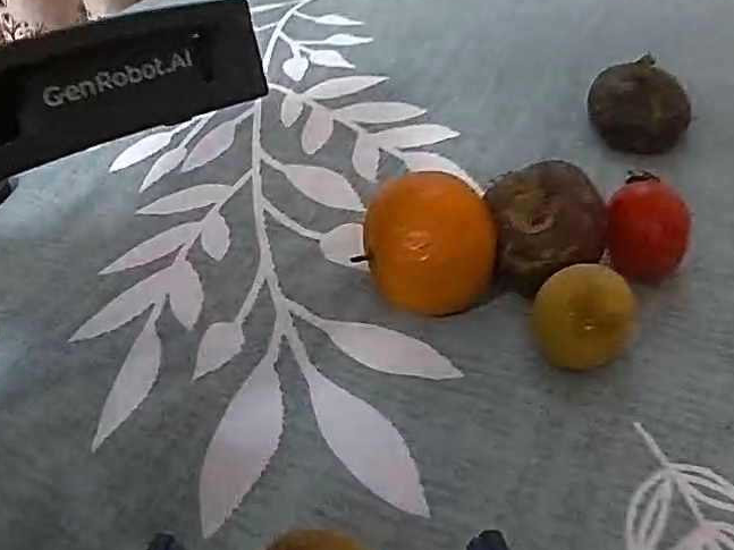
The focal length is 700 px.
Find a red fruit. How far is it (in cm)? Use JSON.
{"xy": [648, 227], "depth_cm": 18.3}
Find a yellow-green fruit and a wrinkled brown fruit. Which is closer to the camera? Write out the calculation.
Yellow-green fruit: at (583, 315), depth ≈ 16.6 cm
Wrinkled brown fruit: at (546, 227), depth ≈ 18.7 cm
Comparison: 16.6 < 18.7
Closer to the camera: yellow-green fruit
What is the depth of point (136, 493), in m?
0.170
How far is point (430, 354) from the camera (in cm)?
18.9
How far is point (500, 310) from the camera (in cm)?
19.6
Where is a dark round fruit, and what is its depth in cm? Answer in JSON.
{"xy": [640, 106], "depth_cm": 22.9}
